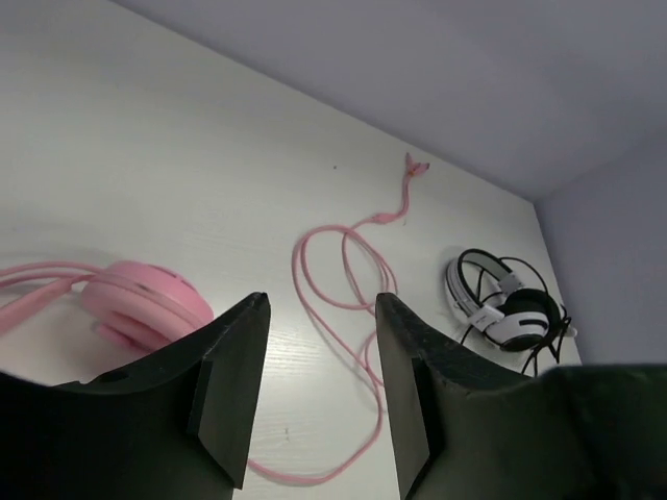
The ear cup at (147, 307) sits 0.202 m from the gripper's fingertips.
